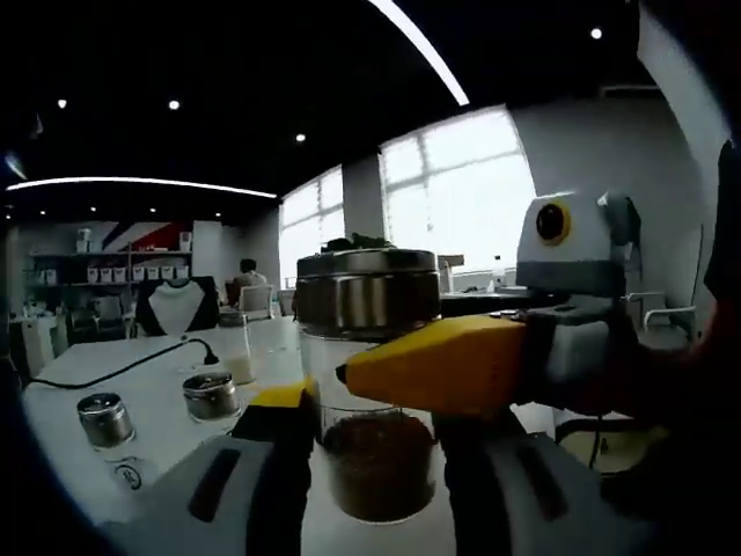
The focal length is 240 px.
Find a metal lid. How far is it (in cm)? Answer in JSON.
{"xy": [364, 261], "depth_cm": 7.2}
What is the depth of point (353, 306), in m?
0.072
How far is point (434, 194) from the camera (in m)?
2.507
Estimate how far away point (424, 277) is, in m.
0.078
